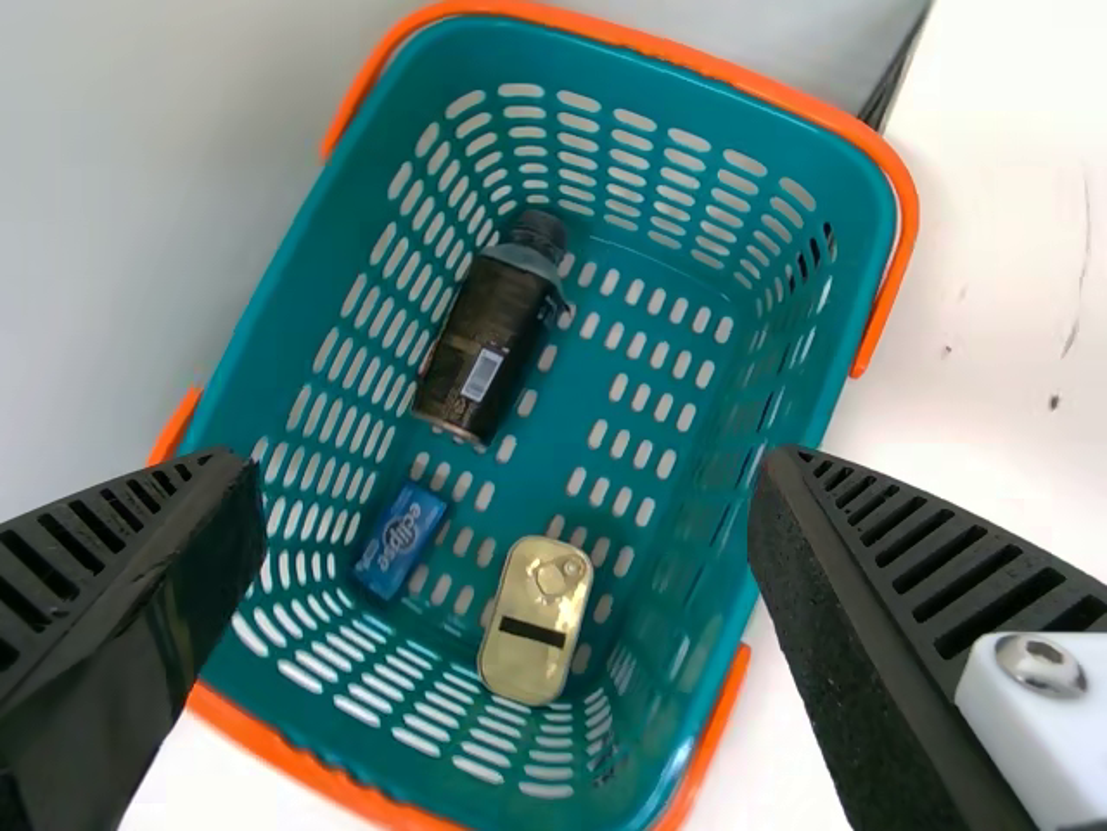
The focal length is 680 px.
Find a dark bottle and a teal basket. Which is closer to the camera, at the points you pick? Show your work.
Dark bottle: pixel (492, 345), depth ~ 43.9 cm
Teal basket: pixel (639, 47), depth ~ 33.8 cm
Compare the depths: 33.8 < 43.9
Closer to the camera: teal basket
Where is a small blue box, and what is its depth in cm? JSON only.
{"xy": [398, 539], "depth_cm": 46.5}
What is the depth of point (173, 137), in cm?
41.1
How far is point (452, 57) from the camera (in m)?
0.351
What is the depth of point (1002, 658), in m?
0.063
